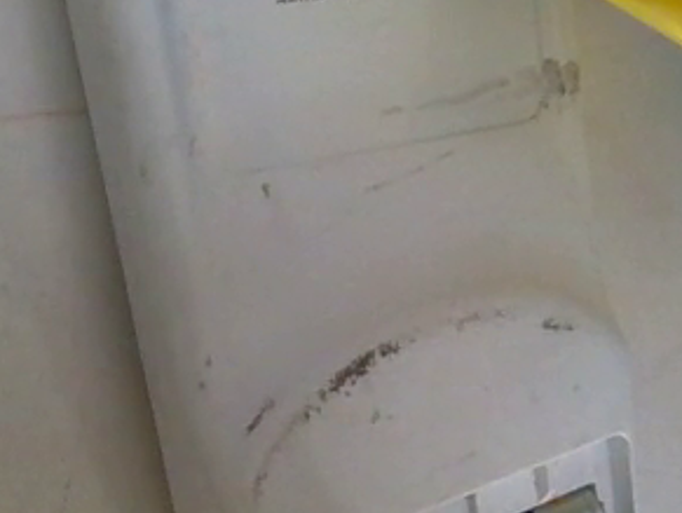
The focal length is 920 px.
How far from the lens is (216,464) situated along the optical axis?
0.275 feet

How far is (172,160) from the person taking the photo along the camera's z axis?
0.272ft

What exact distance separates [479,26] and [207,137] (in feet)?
0.107

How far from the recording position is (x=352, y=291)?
0.092 metres

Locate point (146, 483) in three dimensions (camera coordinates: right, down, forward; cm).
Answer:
(-2.2, 2.5, 9.9)

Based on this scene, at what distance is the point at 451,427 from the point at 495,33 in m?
0.041

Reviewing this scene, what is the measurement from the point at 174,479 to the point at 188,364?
0.56 inches

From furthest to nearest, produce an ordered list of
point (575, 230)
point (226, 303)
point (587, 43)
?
point (587, 43) > point (575, 230) > point (226, 303)

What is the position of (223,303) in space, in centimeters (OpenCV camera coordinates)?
(-1.1, 0.4, 8.5)

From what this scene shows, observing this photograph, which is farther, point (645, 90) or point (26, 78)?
point (645, 90)

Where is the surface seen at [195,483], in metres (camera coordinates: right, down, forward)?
(-0.014, 0.022, 0.087)

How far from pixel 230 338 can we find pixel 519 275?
3.5cm

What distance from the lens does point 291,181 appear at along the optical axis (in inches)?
3.48

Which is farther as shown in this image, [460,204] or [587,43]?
[587,43]

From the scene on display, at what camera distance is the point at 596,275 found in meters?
0.110

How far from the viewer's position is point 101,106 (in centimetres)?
8.6

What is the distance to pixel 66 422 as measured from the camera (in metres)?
0.095

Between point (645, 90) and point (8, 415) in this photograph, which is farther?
point (645, 90)

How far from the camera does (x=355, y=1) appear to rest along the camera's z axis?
0.298 feet

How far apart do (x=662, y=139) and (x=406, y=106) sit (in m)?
0.058

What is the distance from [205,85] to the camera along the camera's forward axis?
0.084 m

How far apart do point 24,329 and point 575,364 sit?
60 millimetres

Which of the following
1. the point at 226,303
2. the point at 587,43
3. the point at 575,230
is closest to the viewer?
the point at 226,303
